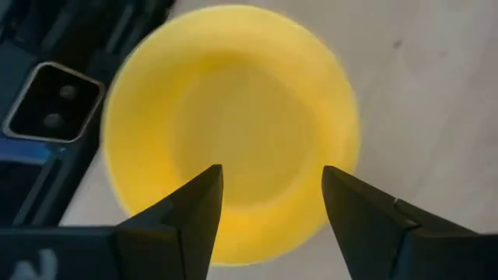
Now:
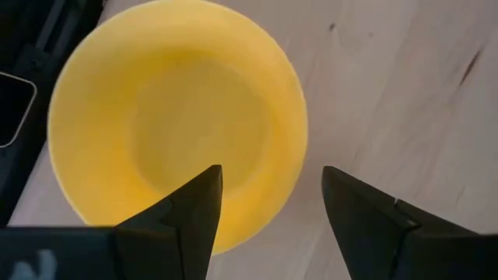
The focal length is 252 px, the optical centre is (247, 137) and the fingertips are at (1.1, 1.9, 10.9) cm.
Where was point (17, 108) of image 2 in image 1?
[84, 107]
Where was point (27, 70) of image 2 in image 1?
[98, 72]
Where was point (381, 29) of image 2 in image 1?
[453, 48]
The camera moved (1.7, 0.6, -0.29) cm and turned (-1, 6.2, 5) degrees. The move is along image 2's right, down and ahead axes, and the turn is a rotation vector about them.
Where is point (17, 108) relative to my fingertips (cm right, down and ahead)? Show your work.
In image 1: (84, 107)
Lens distortion: small, but the point shifts too little to triangulate reliably
Depth by eye ~ 15.3 cm
Right of the camera ~ -14.2 cm
Down from the camera ~ -1.8 cm
Offset = (right, down, depth) - fingertips = (-14.2, -1.8, 15.3) - (1.1, 1.9, 10.9) = (-15.3, -3.7, 4.4) cm
If I closed now, would that point be between the fingertips? no
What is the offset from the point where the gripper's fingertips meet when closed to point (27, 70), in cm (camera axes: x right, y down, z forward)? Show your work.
In image 1: (98, 72)
Lens distortion: small
Corrected for the turn = (98, 72) rotated by (1, -6.2, -5) degrees = (52, 78)
Disparity in x = 52 - 27 = 25 px
Pixels from centre = 52 - 247 = -195 px
Depth = (focal length * move right - pixels from centre * move ahead) / disparity = (252 * 1.7 - (-195) * (-0.29)) / 25 = (428.4 - 56.55) / 25 = 371.85 / 25 = 14.9 cm
Right of the camera ~ -13.2 cm
Down from the camera ~ -4.0 cm
Offset = (right, down, depth) - fingertips = (-13.2, -4.0, 14.9) - (1.1, 1.9, 10.9) = (-14.3, -5.9, 4.0) cm
If I closed now, would that point be between the fingertips? no
